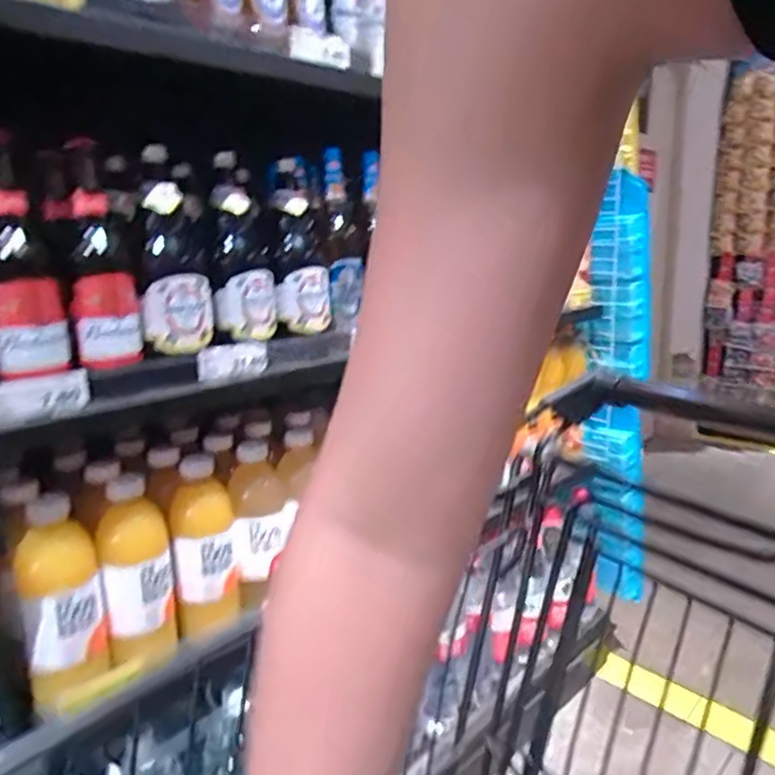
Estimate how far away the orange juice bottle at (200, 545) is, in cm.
79.1
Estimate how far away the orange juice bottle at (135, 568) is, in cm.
73.0
